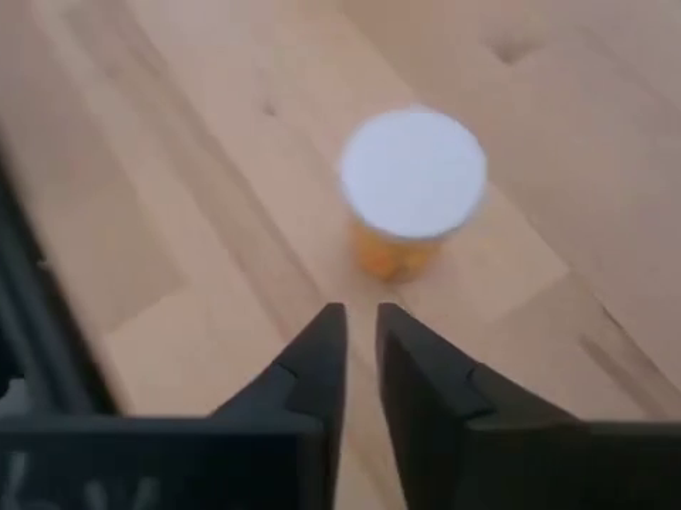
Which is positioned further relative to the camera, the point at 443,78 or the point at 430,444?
the point at 443,78

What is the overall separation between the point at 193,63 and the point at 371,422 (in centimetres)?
19.8

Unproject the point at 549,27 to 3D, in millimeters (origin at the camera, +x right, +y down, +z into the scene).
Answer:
(107, -117, 241)

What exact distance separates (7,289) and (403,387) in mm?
191

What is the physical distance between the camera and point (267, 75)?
0.234m

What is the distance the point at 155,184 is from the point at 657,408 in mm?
230

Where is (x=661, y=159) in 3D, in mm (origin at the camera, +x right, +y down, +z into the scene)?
(145, -43, 215)

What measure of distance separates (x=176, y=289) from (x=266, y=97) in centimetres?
10.6

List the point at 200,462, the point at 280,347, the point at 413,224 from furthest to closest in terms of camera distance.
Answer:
the point at 280,347 > the point at 413,224 > the point at 200,462

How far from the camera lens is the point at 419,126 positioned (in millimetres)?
147

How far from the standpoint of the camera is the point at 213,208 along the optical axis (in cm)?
21.0

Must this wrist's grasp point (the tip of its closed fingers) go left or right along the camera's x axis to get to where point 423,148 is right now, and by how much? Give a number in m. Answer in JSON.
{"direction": "right", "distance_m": 0.021}

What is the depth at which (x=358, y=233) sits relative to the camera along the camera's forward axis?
0.530 ft

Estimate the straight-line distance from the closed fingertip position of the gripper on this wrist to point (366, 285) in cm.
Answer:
8.7

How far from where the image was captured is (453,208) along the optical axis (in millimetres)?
137

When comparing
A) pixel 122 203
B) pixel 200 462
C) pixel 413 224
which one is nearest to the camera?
pixel 200 462

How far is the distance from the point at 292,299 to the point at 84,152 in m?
0.130

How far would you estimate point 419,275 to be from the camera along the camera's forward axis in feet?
0.646

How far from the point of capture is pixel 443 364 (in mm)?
75

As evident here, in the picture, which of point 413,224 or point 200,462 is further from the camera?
point 413,224

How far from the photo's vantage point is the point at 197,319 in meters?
0.193

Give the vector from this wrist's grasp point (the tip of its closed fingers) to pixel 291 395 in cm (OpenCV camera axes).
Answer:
(-1.2, 0.1, -4.6)

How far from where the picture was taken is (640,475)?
3.6cm

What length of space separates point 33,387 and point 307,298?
0.117m

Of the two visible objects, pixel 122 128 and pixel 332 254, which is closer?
pixel 332 254

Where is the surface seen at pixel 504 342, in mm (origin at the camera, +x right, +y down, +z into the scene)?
(66, 35, 189)

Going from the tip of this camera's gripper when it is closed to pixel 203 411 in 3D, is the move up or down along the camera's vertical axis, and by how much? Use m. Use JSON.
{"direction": "down", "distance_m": 0.044}
